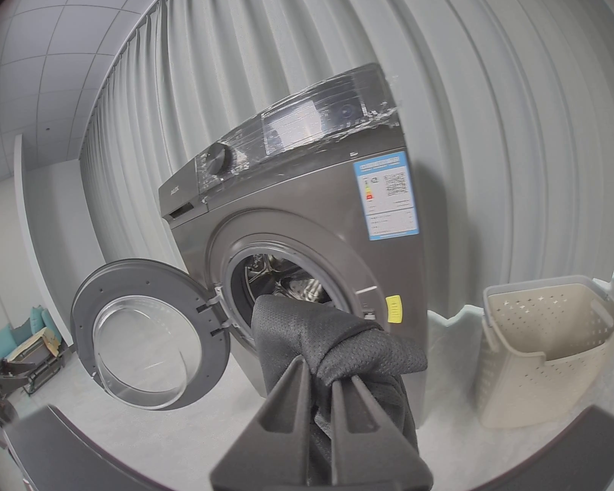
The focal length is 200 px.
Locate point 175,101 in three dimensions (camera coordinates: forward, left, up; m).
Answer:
(0.946, 0.833, 0.909)

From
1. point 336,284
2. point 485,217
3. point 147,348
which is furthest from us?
point 485,217

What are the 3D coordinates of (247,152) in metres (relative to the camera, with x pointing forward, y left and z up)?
(0.306, 0.100, 0.156)

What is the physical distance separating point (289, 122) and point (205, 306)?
1.535 feet

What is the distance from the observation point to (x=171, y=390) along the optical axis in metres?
0.421

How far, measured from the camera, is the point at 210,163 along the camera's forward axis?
0.334 meters

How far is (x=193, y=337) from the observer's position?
454mm

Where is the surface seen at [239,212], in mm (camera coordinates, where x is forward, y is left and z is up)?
(366, 130, 64)

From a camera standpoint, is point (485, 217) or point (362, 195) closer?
point (362, 195)

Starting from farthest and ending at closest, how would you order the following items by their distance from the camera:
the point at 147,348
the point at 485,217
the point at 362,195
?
the point at 485,217 > the point at 147,348 > the point at 362,195

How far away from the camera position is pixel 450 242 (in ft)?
2.186

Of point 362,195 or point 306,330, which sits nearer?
point 306,330

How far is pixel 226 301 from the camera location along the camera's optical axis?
0.502 m

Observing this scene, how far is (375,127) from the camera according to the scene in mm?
216

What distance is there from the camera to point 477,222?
0.644 metres

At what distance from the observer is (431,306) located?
2.685 ft

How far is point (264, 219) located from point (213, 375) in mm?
486

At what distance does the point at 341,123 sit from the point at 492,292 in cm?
57.5

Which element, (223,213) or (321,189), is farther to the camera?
(223,213)

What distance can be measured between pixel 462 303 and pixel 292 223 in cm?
91.5

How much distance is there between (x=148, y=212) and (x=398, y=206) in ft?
6.372

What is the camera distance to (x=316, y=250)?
33.1 cm

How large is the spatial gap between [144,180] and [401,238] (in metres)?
1.931
